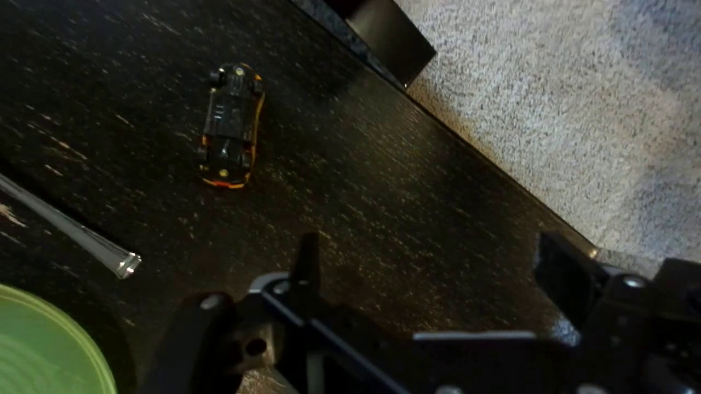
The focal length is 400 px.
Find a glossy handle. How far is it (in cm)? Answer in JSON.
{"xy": [87, 239], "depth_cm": 24.1}
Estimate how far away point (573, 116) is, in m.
0.750
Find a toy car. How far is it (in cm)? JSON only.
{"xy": [232, 126], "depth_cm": 23.5}
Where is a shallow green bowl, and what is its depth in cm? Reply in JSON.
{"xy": [43, 344], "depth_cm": 24.0}
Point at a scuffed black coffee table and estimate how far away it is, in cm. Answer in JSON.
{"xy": [372, 180], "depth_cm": 27.1}
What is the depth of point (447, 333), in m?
0.286
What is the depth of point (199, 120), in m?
0.249
